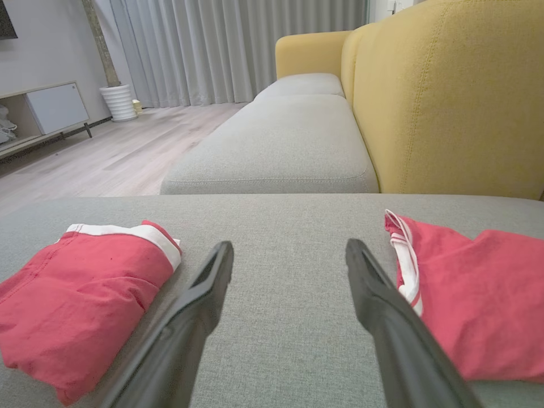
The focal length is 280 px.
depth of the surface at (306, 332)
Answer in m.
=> 0.238 m or so.
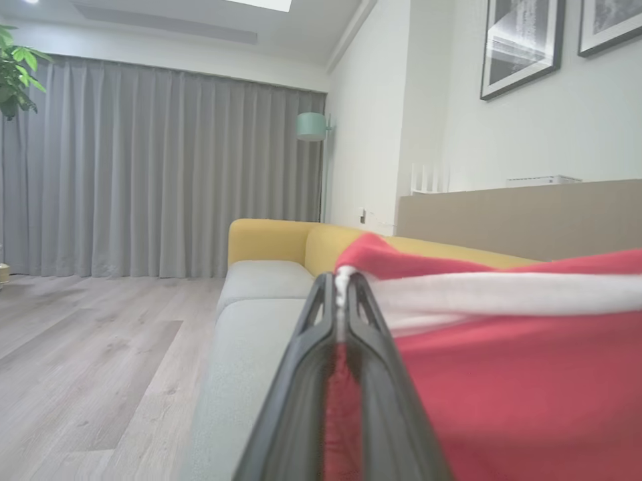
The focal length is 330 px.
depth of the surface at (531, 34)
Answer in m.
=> 1.271 m or so.
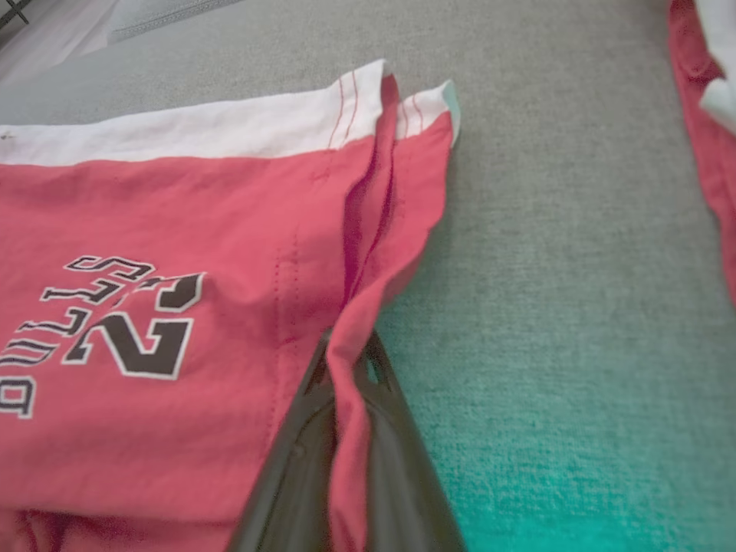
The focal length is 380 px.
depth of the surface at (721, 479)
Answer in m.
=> 0.076 m or so.
